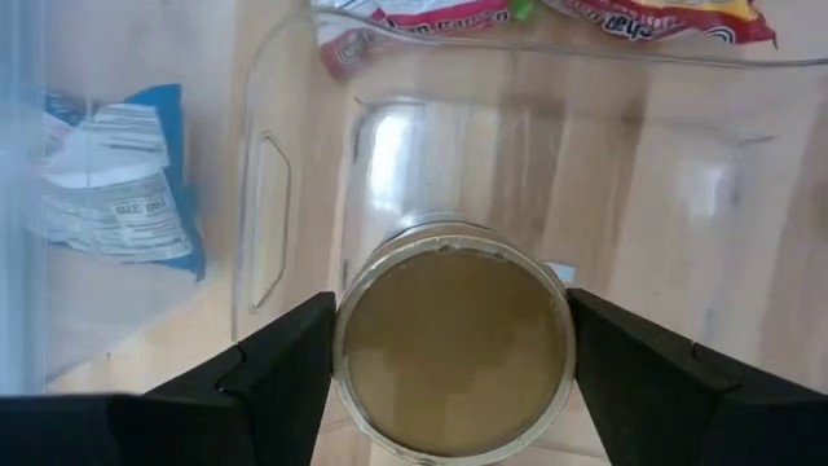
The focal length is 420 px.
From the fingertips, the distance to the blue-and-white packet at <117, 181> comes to 22.0 cm.
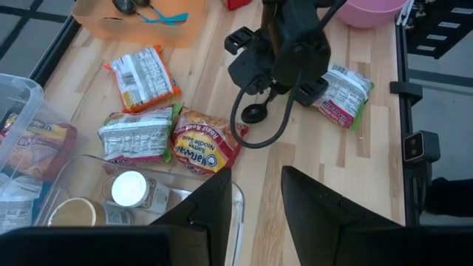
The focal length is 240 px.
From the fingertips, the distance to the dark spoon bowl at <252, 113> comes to 33.3 cm.
